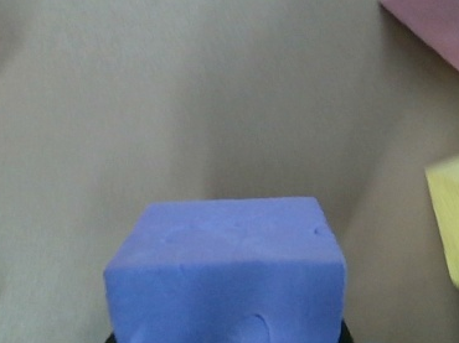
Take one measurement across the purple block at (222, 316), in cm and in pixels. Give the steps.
Physical size ≈ 5.6 cm
Opposite edges: (111, 316), (341, 316)
Apparent size = 341 - 111 = 230 px
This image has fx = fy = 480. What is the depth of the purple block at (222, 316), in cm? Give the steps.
Depth = focal length · physical size / apparent size = 480 · 5.6 / 230 = 11.7 cm
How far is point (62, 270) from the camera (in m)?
0.209
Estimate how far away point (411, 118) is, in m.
0.223
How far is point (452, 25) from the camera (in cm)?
18.7
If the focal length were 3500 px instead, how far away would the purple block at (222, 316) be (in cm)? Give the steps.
Depth = focal length · physical size / apparent size = 3500 · 5.6 / 230 = 85.2 cm
